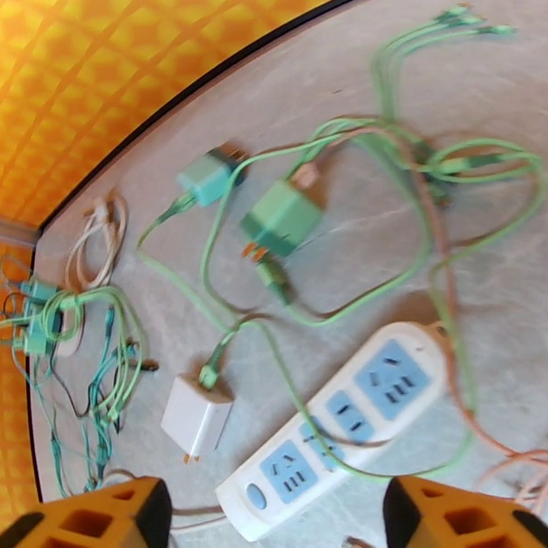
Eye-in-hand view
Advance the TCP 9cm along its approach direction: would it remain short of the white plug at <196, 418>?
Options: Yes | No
Yes
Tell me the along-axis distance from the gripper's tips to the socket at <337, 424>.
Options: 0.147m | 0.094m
0.094m
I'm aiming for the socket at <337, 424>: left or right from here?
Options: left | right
right
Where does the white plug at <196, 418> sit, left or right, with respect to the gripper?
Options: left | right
left
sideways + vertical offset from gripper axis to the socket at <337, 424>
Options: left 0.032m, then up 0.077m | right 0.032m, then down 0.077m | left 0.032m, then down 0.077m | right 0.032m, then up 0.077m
right 0.032m, then down 0.077m
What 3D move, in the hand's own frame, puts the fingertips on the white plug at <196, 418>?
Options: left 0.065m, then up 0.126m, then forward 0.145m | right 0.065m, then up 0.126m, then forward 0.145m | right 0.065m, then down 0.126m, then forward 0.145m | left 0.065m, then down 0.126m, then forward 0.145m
left 0.065m, then down 0.126m, then forward 0.145m
